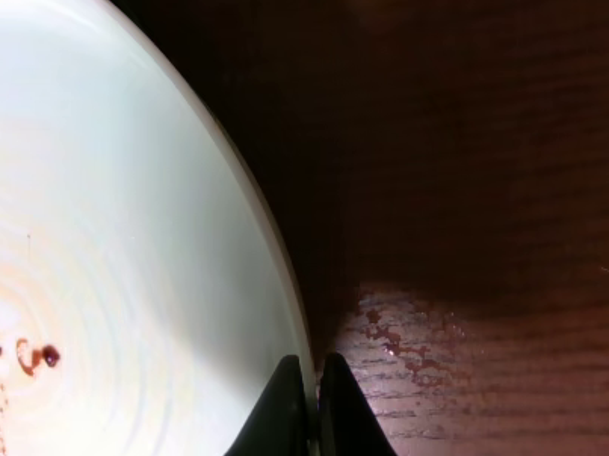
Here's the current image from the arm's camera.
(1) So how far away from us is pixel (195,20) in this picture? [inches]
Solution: 4.7 in
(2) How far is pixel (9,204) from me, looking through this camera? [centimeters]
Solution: 13.3 cm
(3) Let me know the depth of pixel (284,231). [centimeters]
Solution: 12.5 cm
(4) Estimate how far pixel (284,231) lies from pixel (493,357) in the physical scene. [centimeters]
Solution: 6.0 cm
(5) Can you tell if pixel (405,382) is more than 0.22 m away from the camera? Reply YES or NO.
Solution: NO
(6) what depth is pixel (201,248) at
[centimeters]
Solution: 12.4 cm
